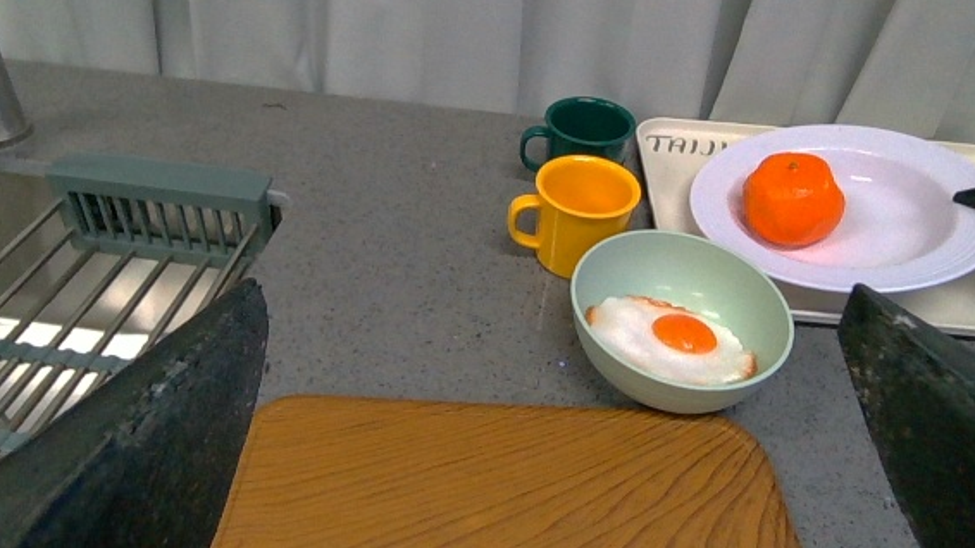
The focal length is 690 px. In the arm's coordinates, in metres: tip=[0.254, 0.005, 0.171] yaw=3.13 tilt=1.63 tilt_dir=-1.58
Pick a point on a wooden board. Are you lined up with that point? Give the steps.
Wooden board: at (353, 488)
Going straight down, the gripper lands: below the image
Error right in the image ≈ -0.071 m
Error up in the image ≈ 0.159 m
Image right, in the arm's axes = (cos(yaw), sin(yaw)) = (cos(3.13), sin(3.13)) = (-1.000, 0.012)
Image up, in the arm's axes = (-sin(yaw), cos(yaw)) = (-0.012, -1.000)
Move = error right * image right + error up * image up = -0.071 * (-1.000, 0.012) + 0.159 * (-0.012, -1.000) = (0.069, -0.160) m
New position = tip + move = (0.254, 0.005) + (0.069, -0.160) = (0.323, -0.155) m
Length of the move = sqrt(0.069^2 + (-0.160)^2) = 0.174 m
Lined up (within 0.02 m)? 0.174 >= 0.02, so no
